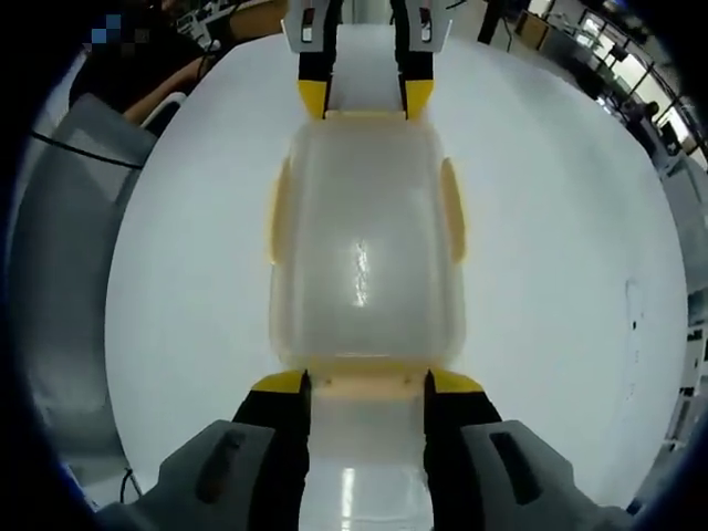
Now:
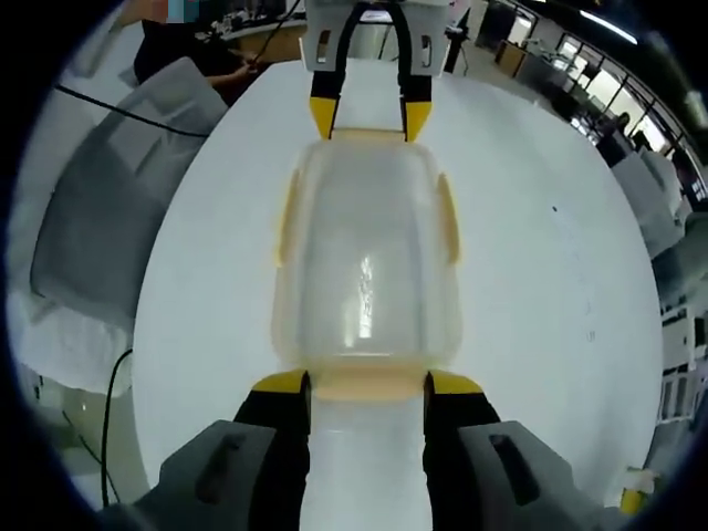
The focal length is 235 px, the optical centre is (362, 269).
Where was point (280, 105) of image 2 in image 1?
[211, 132]
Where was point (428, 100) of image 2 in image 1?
moved
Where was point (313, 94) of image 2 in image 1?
moved
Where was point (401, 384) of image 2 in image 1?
moved
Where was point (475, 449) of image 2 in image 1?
on the gripper
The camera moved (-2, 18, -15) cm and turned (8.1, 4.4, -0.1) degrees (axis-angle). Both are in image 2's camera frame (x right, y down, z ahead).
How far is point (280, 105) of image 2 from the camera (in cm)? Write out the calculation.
Same point in image 1: (211, 132)
Lens distortion: too large to triangulate
Depth ≈ 32.8 cm
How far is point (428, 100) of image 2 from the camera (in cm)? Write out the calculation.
Same point in image 1: it moved, so can't triangulate
Depth ≈ 13.7 cm
